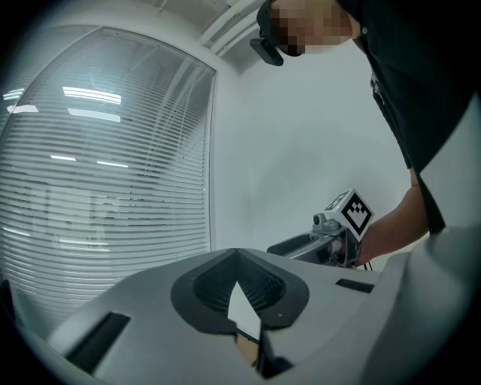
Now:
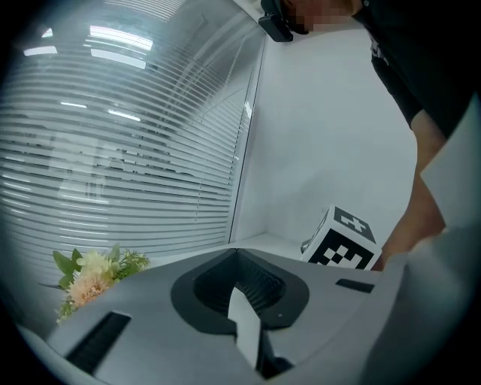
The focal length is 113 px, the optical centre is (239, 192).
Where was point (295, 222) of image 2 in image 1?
hidden
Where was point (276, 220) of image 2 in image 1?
hidden
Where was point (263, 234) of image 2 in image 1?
hidden
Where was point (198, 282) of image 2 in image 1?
on the gripper
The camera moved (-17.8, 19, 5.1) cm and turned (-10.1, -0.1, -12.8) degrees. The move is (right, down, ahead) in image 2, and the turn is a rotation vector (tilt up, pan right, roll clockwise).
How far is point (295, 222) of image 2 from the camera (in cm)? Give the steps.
Same point in image 1: hidden, so can't triangulate
Estimated depth ≈ 56.6 cm
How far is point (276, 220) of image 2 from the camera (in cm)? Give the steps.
Same point in image 1: hidden, so can't triangulate
Estimated depth ≈ 63.6 cm
